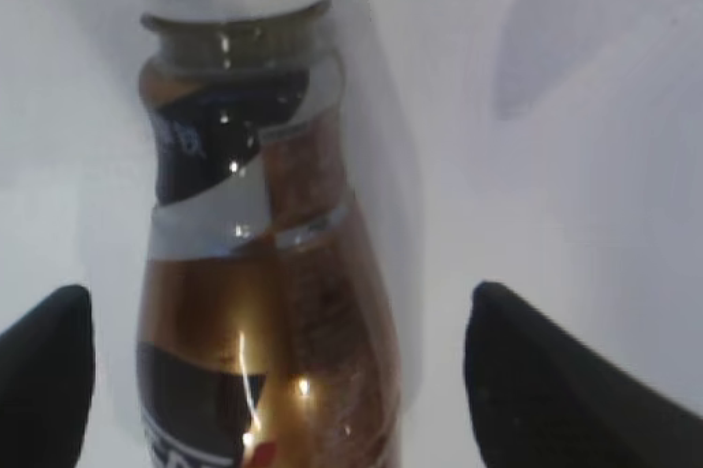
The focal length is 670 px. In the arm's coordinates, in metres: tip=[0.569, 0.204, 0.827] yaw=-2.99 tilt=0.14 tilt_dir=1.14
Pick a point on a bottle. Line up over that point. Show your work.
Bottle: at (254, 258)
Going straight down, the gripper lands at: (279, 332)
Gap right in the picture ≈ -0.005 m
Gap up in the picture ≈ 0.014 m
Picture right, in the arm's axes = (cos(yaw), sin(yaw)) = (cos(-2.99), sin(-2.99)) = (-0.989, -0.151)
Picture up, in the arm's axes = (-sin(yaw), cos(yaw)) = (0.151, -0.989)
Move = gap right · picture right + gap up · picture up = -0.005 · (-0.989, -0.151) + 0.014 · (0.151, -0.989) = (0.007, -0.013) m
Target = tip + move = (0.569, 0.204) + (0.007, -0.013) = (0.576, 0.191) m
Distance to move = √(0.007² + (-0.013)²) = 0.015 m
Lined up before the move (within 0.02 m)? 0.015 < 0.02, so yes
